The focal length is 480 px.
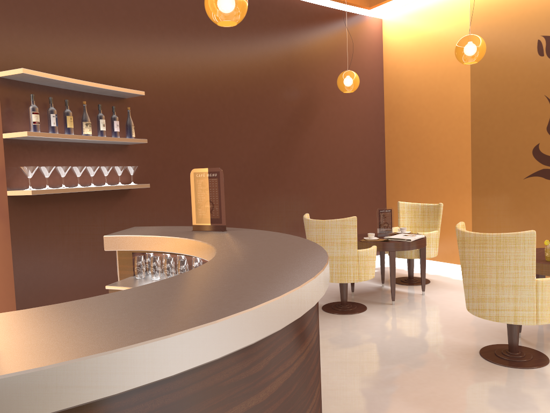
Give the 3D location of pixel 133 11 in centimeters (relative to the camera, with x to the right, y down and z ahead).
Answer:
(-139, -192, 468)

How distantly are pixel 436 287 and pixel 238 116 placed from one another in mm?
3189

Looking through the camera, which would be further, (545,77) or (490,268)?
(545,77)

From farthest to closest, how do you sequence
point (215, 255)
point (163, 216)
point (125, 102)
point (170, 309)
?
1. point (163, 216)
2. point (125, 102)
3. point (215, 255)
4. point (170, 309)

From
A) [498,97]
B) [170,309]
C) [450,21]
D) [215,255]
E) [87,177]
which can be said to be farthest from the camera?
[450,21]

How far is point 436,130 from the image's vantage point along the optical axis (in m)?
6.76

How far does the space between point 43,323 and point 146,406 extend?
0.36 meters

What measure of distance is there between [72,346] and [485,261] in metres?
3.02

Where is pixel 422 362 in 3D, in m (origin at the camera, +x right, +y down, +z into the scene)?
(1.11, 1.18, 3.59)

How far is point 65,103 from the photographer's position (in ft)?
12.7

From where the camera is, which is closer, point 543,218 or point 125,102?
point 125,102

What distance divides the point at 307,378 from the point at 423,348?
2464 mm

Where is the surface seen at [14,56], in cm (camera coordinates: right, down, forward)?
(-197, -113, 360)

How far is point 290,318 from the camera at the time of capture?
4.80 feet

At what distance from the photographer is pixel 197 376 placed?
4.00 feet

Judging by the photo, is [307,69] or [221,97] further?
[307,69]

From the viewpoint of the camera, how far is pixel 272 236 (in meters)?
2.76

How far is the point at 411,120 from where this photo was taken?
7.12 m

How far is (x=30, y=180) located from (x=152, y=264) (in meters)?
1.33

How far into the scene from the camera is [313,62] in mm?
6667

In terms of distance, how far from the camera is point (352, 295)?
18.4 ft

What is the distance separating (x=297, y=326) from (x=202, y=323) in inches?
21.2

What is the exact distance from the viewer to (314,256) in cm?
204
